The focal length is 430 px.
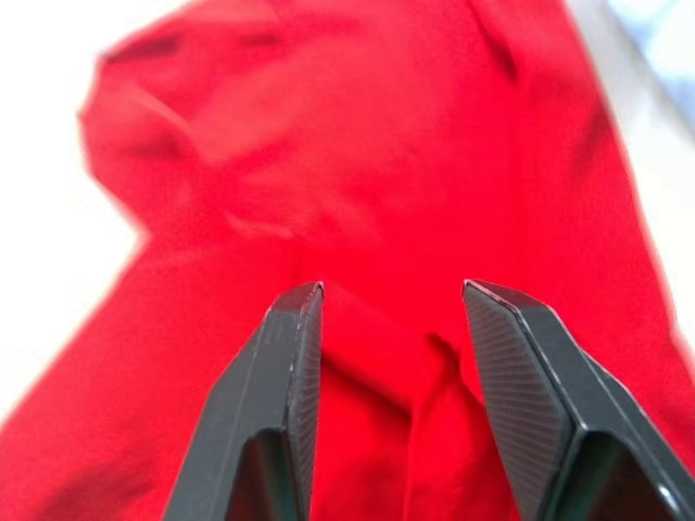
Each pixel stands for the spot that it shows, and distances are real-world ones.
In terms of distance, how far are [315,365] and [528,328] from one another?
38mm

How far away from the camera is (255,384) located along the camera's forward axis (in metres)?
0.064

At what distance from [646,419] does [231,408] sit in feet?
0.191

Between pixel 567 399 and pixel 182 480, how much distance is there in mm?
53

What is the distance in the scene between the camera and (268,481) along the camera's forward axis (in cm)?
5.9

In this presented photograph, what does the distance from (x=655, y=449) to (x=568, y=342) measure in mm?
18

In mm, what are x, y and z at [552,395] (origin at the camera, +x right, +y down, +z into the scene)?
(29, 19, 61)

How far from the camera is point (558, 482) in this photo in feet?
0.199

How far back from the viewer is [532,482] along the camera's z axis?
0.066 meters

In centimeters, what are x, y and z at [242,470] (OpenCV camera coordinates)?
(-1.3, 2.7, 5.4)

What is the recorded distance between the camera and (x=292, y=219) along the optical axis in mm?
165

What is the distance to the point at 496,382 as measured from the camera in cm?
7.8

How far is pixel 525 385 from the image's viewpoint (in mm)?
67

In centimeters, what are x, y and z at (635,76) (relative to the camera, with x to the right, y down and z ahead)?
(16.1, -10.3, 23.6)

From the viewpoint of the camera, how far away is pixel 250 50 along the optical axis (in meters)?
0.212

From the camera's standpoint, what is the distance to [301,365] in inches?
2.63
